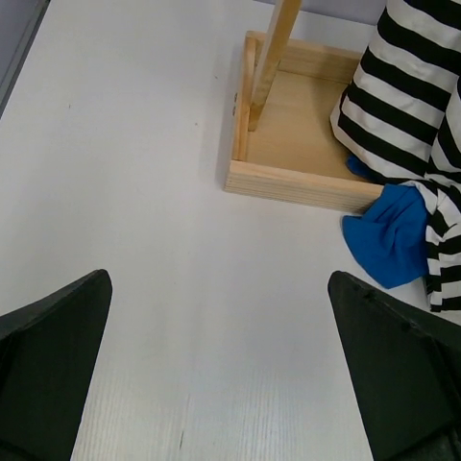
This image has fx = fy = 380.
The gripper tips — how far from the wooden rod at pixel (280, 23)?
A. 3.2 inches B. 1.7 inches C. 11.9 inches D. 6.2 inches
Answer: C
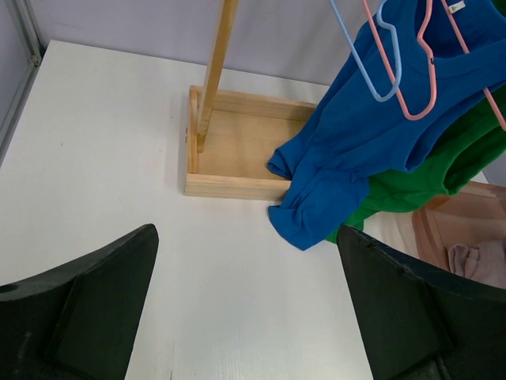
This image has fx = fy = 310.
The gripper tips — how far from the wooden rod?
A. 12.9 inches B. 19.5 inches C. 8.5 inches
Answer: A
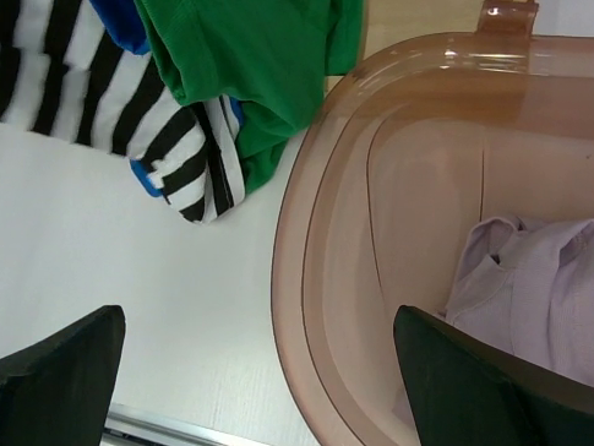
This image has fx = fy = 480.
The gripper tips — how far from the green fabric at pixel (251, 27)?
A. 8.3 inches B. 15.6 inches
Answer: A
